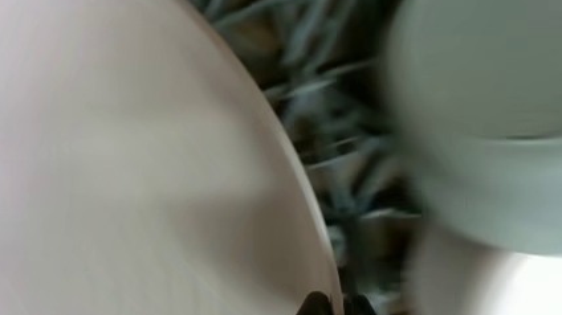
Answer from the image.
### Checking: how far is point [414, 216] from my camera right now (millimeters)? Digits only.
216

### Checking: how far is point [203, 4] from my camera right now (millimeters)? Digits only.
200

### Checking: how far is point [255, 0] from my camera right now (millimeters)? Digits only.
200

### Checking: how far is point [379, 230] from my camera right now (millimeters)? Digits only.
219

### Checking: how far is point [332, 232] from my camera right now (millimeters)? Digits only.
220

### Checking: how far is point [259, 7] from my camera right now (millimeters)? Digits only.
200

